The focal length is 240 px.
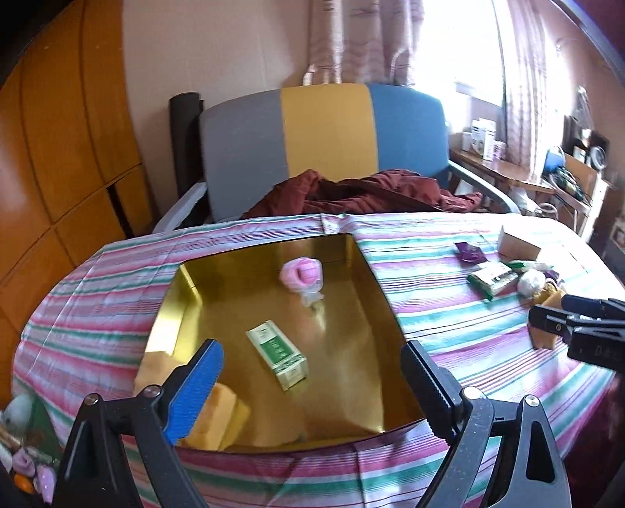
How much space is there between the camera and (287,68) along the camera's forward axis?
0.868 metres

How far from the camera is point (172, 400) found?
64 millimetres

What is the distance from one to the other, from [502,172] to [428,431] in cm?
120.1

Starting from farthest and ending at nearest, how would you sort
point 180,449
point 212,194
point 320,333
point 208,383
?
point 212,194 → point 320,333 → point 180,449 → point 208,383

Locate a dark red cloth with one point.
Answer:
(370,191)

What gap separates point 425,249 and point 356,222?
154mm

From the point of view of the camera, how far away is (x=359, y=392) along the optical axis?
222 mm

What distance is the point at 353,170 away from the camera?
93.8cm

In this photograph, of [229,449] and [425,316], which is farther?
[425,316]

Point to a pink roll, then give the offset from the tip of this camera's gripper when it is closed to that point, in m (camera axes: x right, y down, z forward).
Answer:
(300, 273), offset (-0.012, -0.034, 0.156)

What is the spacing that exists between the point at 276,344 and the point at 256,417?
3.22 inches

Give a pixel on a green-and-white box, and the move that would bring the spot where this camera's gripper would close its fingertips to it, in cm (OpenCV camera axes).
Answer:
(279,353), offset (-3.1, 4.5, 9.8)

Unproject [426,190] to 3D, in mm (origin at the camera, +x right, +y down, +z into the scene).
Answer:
(329, -237, 598)

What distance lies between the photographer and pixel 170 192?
122.0 cm

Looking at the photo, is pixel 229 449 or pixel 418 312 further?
pixel 418 312

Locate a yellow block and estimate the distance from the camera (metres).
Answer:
(218, 417), 0.181 metres

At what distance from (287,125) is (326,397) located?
0.974 meters

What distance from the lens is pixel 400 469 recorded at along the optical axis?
152 mm

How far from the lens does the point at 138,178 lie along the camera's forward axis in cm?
103.2

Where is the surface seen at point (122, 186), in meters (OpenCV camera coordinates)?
(-0.970, -0.449, 0.888)

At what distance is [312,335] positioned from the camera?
0.936ft

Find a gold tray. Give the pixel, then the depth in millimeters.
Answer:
(351, 332), 282 millimeters
